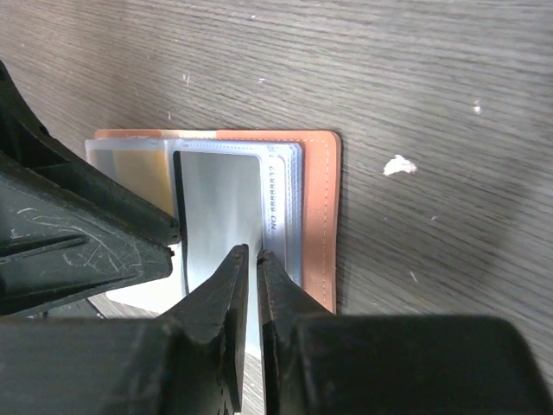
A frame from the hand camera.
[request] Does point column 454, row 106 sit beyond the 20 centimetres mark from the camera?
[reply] nope
